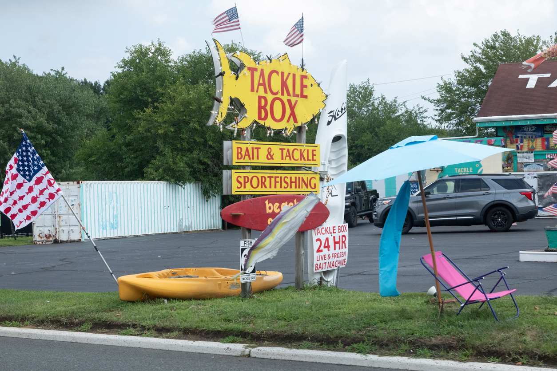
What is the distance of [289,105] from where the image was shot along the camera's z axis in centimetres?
997

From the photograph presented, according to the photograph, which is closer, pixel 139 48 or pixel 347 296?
pixel 347 296

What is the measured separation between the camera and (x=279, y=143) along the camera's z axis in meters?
9.86

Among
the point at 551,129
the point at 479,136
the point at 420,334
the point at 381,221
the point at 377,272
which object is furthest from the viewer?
the point at 479,136

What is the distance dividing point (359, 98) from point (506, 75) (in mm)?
36030

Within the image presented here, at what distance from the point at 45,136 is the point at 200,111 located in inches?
619

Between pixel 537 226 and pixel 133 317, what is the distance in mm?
17587

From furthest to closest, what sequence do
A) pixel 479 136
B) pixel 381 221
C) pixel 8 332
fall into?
pixel 479 136
pixel 381 221
pixel 8 332

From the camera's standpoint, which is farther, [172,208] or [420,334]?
[172,208]

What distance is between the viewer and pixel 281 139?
1345 inches

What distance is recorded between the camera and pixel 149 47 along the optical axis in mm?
41562

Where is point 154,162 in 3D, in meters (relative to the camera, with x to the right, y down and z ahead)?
(-5.89, -1.09, 30.80)

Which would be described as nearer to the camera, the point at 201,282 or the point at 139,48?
the point at 201,282

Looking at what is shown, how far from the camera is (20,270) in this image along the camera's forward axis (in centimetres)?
1515

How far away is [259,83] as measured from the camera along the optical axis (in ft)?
31.2

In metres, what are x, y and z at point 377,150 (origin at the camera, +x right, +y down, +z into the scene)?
(8.48, -3.03, 55.50)

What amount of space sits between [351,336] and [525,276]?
5.37 meters

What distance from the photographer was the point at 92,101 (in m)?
48.4

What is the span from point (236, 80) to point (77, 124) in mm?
37105

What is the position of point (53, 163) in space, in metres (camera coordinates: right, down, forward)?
(-15.27, -1.46, 44.00)

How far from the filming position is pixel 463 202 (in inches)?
813

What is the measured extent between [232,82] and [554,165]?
751 cm

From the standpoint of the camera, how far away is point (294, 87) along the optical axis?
10023 millimetres
